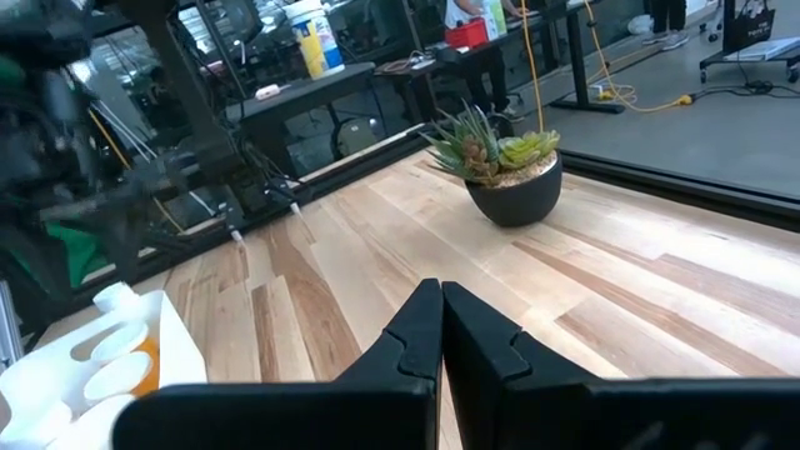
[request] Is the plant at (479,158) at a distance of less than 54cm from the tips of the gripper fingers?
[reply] yep
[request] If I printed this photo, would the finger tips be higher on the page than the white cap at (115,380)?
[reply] Yep.
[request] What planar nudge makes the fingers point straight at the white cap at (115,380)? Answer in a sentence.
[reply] For the TCP to aim directly at the white cap at (115,380), the required in-plane correction is 22.3cm left and 15.2cm down.
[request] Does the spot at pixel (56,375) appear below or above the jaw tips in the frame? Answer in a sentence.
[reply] The spot at pixel (56,375) appears below the jaw tips in the frame.
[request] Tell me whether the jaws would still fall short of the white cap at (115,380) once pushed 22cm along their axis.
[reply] nope
